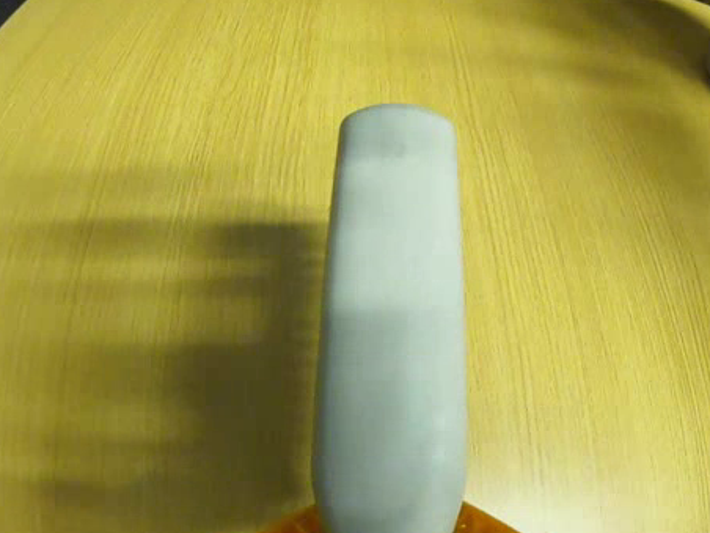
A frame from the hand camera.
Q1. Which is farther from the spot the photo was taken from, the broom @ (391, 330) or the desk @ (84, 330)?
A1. The desk

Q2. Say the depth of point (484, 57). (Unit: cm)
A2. About 39.6 cm

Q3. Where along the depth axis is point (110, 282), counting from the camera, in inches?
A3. About 10.5 in

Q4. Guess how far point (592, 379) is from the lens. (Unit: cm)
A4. About 25.6 cm

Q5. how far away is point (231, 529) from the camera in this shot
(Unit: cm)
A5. About 20.4 cm

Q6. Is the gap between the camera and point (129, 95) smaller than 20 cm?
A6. No

